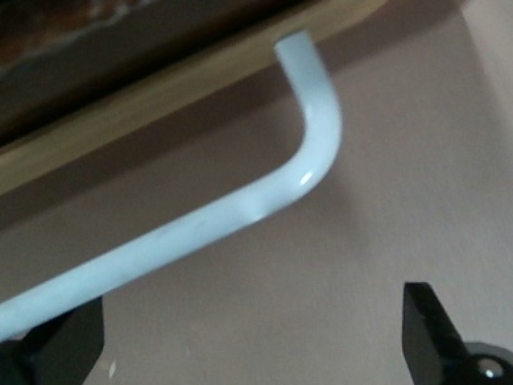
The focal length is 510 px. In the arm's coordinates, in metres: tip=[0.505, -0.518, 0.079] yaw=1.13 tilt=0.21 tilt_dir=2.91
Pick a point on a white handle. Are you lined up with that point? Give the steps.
White handle: pixel (259, 199)
Where the gripper would land: (272, 265)
Error right in the image ≈ 0.011 m, after correcting for the viewing angle (in raw pixels, the point is left of the landing spot)
Error up in the image ≈ 0.038 m
Image right, in the arm's axes = (cos(yaw), sin(yaw)) = (cos(1.13), sin(1.13)) = (0.427, 0.904)
Image up, in the arm's axes = (-sin(yaw), cos(yaw)) = (-0.904, 0.427)
Move = error right · image right + error up · image up = 0.011 · (0.427, 0.904) + 0.038 · (-0.904, 0.427) = (-0.030, 0.026) m
Target = tip + move = (0.505, -0.518) + (-0.030, 0.026) = (0.475, -0.492) m
Distance to move = √((-0.030)² + 0.026²) = 0.040 m
Lined up (within 0.02 m)? 0.040 ≥ 0.02, so no
